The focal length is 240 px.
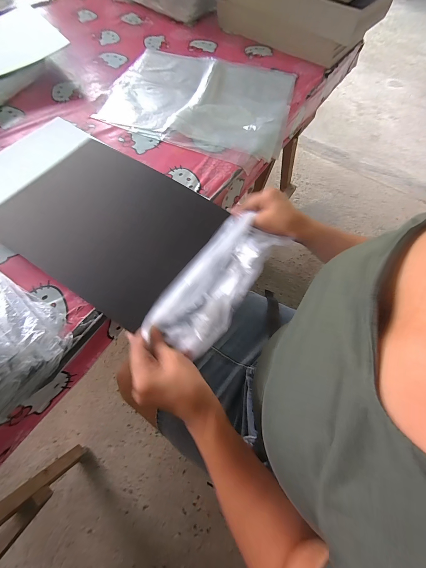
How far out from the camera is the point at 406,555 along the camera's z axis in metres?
0.095

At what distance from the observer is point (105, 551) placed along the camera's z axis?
85.7 centimetres

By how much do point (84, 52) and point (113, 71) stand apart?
0.110 meters

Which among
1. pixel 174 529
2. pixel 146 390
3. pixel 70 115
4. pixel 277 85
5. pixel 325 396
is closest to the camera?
pixel 325 396

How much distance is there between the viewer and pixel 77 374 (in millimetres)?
362

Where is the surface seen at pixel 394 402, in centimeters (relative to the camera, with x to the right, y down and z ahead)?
(9.6, 6.3, 12.9)

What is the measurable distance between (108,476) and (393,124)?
119.54 inches

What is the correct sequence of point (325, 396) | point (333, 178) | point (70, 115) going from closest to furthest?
point (325, 396)
point (70, 115)
point (333, 178)

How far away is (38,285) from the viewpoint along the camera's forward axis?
36.1 centimetres

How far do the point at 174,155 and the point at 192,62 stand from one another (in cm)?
36.4

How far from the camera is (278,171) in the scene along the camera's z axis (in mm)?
1684

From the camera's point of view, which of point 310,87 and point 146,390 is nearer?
point 146,390

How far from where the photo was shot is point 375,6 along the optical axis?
1.896ft

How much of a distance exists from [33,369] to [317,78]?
883mm

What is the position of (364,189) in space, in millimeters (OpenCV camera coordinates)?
(1060, -662, 1695)

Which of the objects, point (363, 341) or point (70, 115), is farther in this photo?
point (70, 115)

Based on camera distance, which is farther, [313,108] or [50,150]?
[313,108]

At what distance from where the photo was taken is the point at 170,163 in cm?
48.3

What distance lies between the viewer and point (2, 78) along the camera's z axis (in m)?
0.521

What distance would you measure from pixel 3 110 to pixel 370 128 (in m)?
2.491

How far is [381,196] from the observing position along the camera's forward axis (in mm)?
1682

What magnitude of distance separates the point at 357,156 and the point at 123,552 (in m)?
2.602

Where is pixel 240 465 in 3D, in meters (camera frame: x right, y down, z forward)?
(0.027, 0.180, 0.241)
